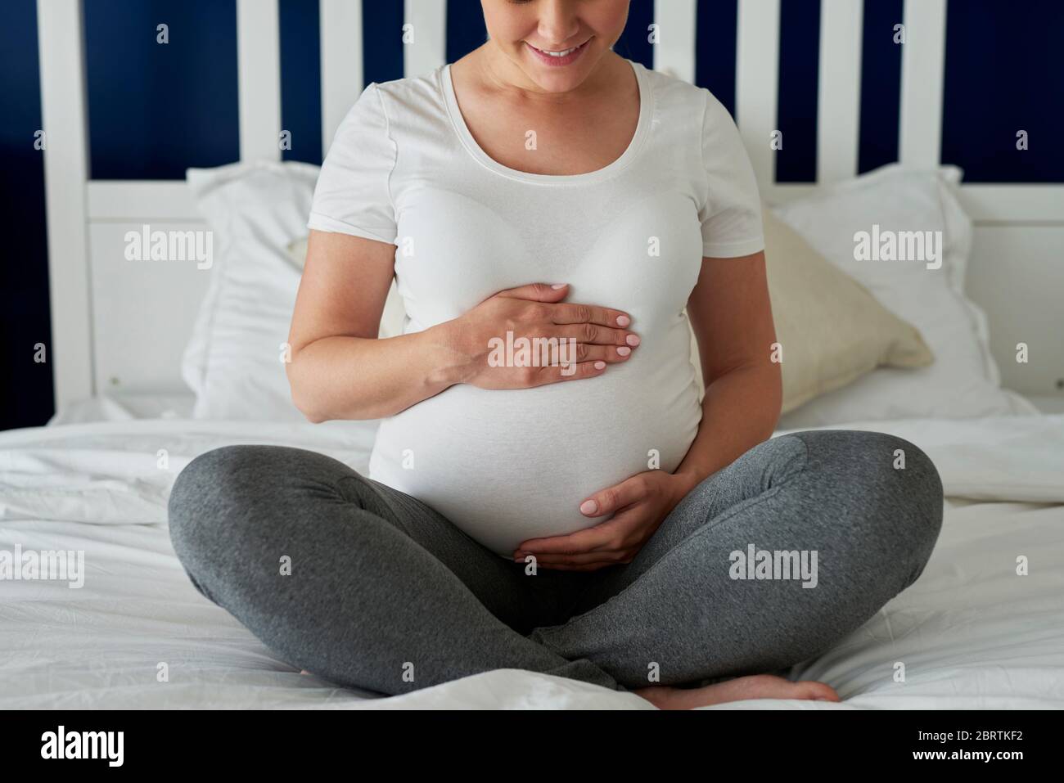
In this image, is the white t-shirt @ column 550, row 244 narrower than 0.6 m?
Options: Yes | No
Yes
